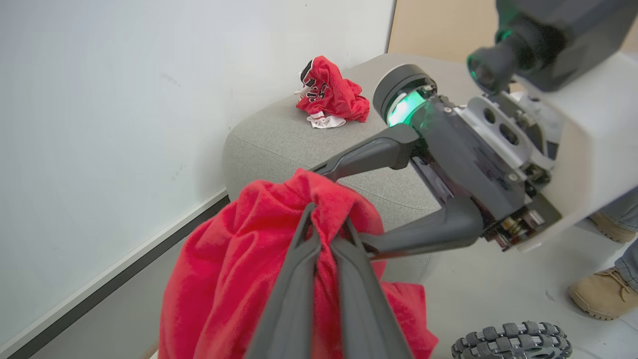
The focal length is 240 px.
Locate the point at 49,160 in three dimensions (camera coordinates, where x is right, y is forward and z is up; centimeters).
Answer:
(-49.0, 41.3, 5.4)

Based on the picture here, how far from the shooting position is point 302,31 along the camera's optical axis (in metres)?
0.843

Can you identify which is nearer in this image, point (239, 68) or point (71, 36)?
point (71, 36)

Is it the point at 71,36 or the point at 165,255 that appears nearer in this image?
the point at 71,36

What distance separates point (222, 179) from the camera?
31.28 inches

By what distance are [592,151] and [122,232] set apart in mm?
770

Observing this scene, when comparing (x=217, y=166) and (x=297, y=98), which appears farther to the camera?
(x=217, y=166)

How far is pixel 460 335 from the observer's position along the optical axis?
1.806ft

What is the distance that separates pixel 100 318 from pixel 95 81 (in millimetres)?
534

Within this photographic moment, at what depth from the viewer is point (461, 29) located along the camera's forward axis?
1182 mm

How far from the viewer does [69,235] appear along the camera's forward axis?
1.580 feet

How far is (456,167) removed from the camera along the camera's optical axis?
11.9 centimetres

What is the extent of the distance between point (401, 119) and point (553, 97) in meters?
0.078

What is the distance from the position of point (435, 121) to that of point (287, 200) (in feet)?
0.294

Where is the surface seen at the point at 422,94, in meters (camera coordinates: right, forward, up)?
(0.064, 0.150, 0.060)

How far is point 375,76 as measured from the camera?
846 mm

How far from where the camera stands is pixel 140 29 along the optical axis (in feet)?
1.507

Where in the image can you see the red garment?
(229, 279)
